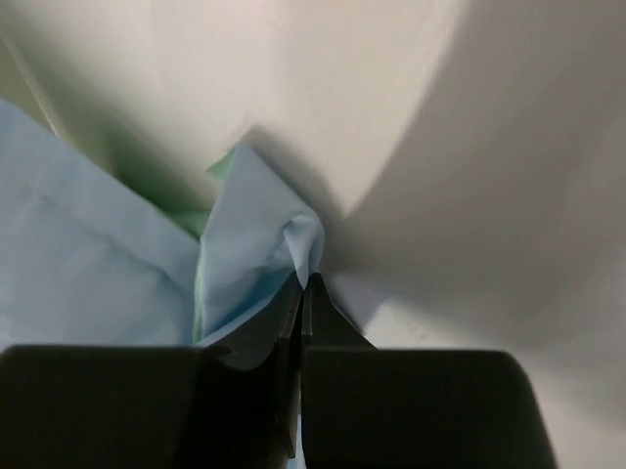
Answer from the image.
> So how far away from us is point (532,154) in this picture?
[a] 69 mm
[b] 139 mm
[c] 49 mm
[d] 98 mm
a
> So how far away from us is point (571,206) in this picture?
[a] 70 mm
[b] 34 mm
a
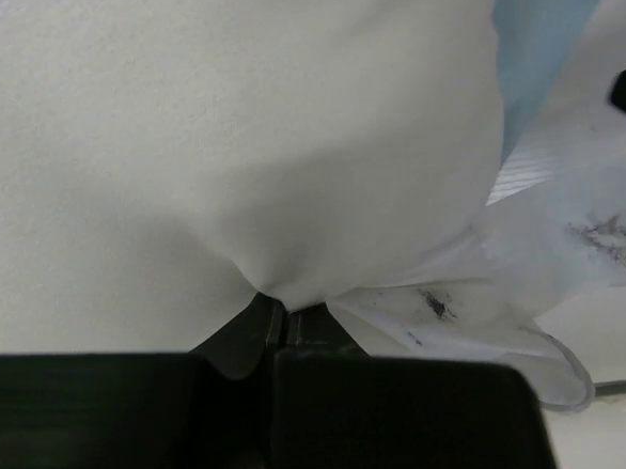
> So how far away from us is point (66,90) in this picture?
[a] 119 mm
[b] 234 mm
b
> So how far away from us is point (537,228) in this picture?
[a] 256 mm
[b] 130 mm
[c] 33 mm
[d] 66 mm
a
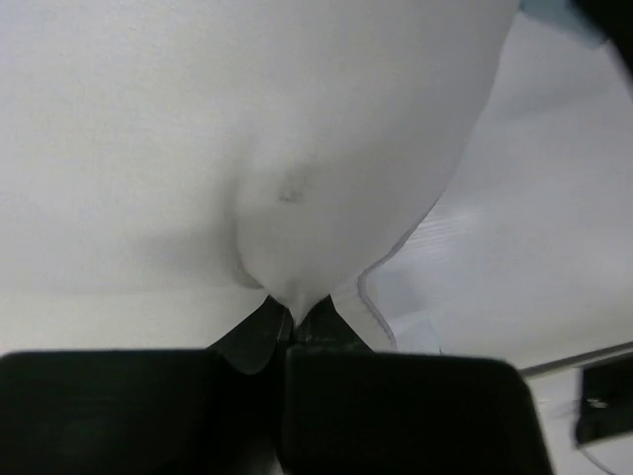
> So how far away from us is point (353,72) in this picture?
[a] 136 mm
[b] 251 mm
b
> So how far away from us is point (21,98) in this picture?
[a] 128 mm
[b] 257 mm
b
